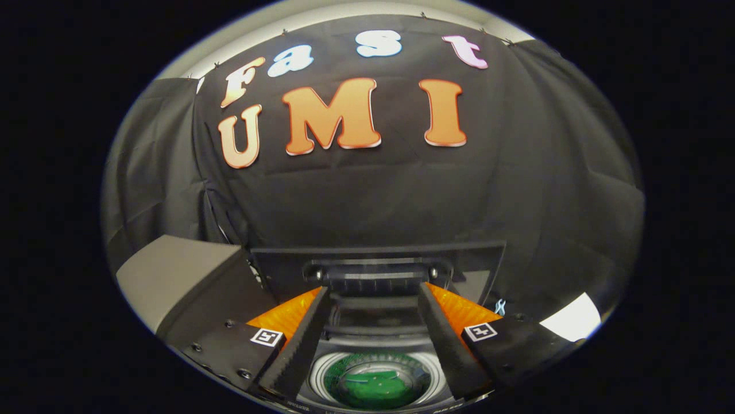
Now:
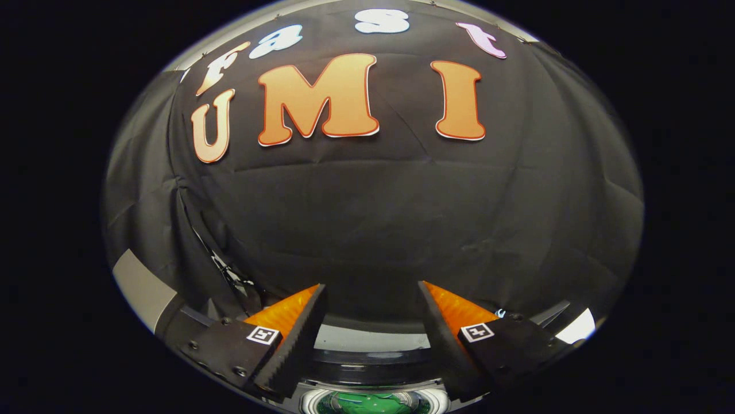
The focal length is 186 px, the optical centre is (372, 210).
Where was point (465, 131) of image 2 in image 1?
[449, 139]
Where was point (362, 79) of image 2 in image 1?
[366, 101]
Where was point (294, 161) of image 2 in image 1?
[315, 167]
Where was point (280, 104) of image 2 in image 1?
[303, 121]
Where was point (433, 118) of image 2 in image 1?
[422, 130]
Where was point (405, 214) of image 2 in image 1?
[404, 207]
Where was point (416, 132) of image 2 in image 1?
[409, 141]
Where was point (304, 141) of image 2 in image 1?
[323, 151]
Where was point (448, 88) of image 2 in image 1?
[433, 103]
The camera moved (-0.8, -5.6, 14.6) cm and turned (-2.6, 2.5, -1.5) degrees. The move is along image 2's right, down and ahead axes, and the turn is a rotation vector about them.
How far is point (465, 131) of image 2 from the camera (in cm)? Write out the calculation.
Same point in image 1: (449, 139)
Lens distortion: too large to triangulate
Depth: about 45.2 cm
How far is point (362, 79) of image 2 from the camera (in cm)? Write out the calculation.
Same point in image 1: (366, 101)
Lens distortion: too large to triangulate
Depth: about 39.6 cm
